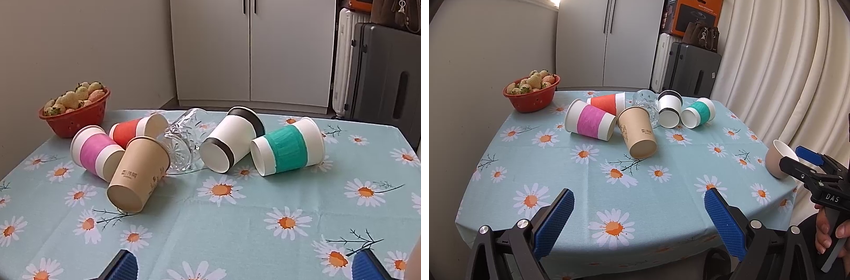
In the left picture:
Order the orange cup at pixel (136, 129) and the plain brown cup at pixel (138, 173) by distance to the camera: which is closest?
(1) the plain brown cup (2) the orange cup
1

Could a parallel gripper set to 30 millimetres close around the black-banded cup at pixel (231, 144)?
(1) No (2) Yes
1

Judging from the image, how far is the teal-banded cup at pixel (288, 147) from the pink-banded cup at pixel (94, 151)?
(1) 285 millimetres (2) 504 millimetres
1

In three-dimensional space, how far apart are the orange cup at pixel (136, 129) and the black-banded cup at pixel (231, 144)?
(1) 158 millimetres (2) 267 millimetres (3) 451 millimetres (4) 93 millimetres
1

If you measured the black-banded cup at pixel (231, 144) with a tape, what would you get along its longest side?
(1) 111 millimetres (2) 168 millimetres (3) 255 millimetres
1

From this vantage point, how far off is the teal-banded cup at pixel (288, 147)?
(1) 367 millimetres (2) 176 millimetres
1

